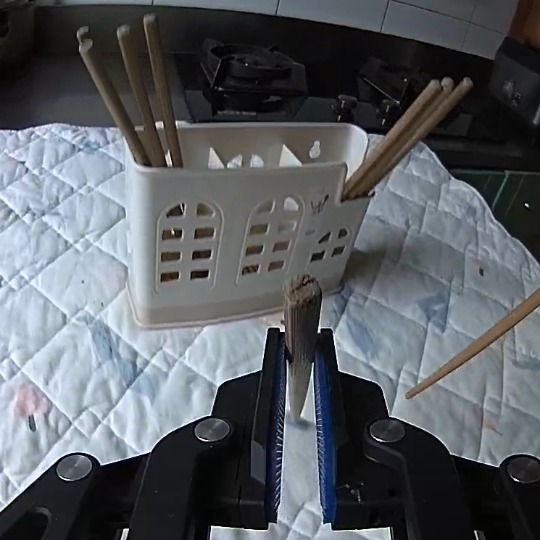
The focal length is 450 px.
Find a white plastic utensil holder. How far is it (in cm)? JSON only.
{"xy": [254, 214], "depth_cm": 30.1}
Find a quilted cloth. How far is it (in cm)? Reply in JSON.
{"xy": [16, 361], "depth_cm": 27.0}
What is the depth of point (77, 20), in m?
0.886
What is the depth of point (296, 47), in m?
1.136
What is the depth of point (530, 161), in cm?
99.0
